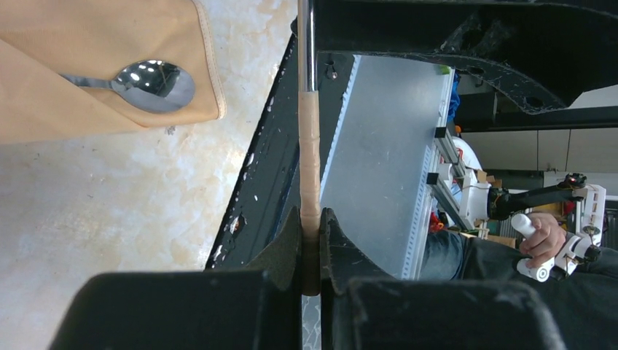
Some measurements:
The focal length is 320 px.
In the actual world, the point at (50, 159) is how far from the slim metal utensil @ (310, 146) in metres? -> 0.176 metres.
If you measured straight from the point at (390, 231) to the point at (224, 146) with a ruler, what would you get in metres? -> 0.403 metres.
the slim metal utensil @ (310, 146) further from lens than the point at (50, 159)
(Y/N) -> N.
The point at (224, 146) is how far from the camera in metres? -> 0.288 metres.
Give me the depth of the point at (190, 20). I need it in metres. -> 0.235 metres.
Depth reading at the point at (390, 231) in metres? -> 0.594 metres.
